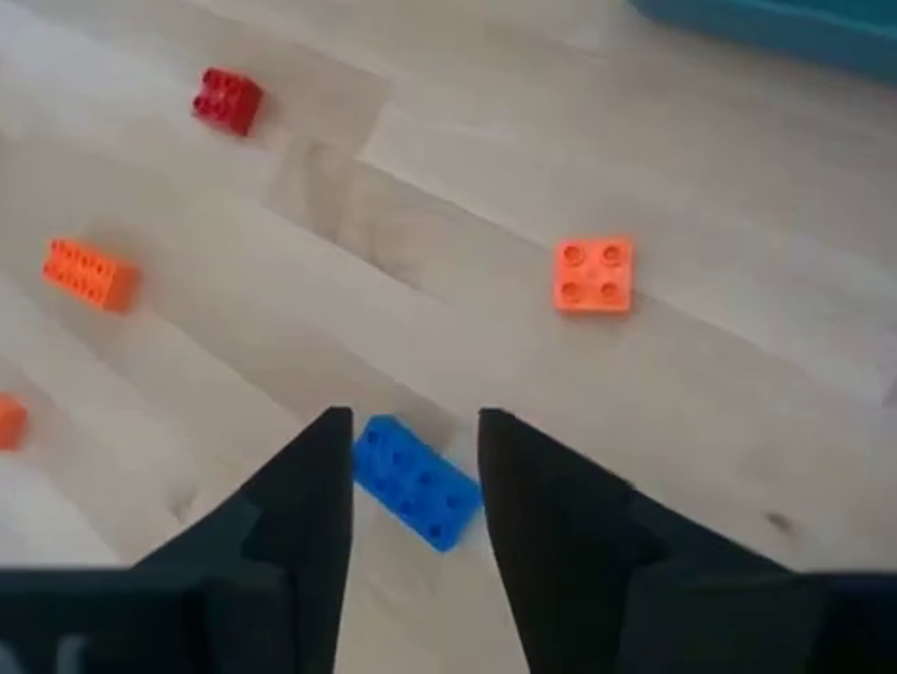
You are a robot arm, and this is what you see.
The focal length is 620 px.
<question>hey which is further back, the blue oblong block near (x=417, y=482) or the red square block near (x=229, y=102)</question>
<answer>the red square block</answer>
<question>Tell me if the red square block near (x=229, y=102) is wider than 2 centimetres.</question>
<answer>yes</answer>
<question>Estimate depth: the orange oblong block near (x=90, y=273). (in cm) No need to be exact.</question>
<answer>40 centimetres</answer>
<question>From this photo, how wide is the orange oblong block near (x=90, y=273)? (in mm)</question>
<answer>35 millimetres</answer>
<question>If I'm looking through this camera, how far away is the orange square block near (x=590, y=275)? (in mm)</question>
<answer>273 millimetres</answer>
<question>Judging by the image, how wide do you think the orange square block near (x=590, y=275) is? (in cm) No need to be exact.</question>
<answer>4 centimetres</answer>
